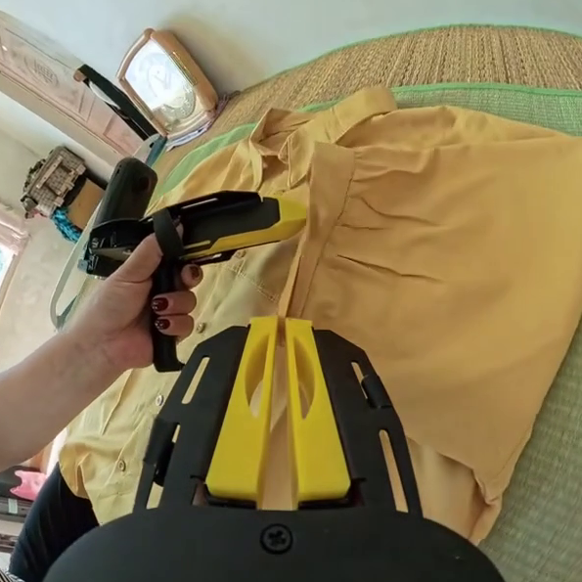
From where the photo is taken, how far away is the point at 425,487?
0.344 ft

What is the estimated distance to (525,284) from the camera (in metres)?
0.12

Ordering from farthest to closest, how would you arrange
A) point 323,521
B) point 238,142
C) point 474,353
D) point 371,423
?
point 238,142
point 474,353
point 371,423
point 323,521

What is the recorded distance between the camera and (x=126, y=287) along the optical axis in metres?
0.16

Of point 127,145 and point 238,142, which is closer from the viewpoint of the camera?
point 238,142

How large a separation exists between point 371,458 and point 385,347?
100 millimetres

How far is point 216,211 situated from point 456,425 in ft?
0.60

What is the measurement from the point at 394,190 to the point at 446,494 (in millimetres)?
202

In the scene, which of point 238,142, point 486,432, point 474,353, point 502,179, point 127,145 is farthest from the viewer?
point 127,145

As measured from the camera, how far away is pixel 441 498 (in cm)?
9.7

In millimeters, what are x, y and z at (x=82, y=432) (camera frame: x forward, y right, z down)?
(319, -332, 214)

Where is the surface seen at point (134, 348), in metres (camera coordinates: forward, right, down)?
(0.171, -0.110, 0.038)

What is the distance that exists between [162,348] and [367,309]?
0.14 meters

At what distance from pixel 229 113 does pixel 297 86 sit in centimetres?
23.0

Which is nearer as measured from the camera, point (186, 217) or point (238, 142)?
point (186, 217)

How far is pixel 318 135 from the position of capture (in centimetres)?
26.2

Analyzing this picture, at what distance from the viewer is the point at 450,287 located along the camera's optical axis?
5.81 inches

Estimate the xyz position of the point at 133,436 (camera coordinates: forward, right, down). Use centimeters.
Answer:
(25.0, -17.9, 16.0)

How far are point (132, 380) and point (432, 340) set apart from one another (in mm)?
342

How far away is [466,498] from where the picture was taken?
0.298ft

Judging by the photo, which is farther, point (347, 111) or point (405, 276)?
point (347, 111)

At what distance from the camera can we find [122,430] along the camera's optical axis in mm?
269

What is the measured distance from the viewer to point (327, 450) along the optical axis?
0.06 m
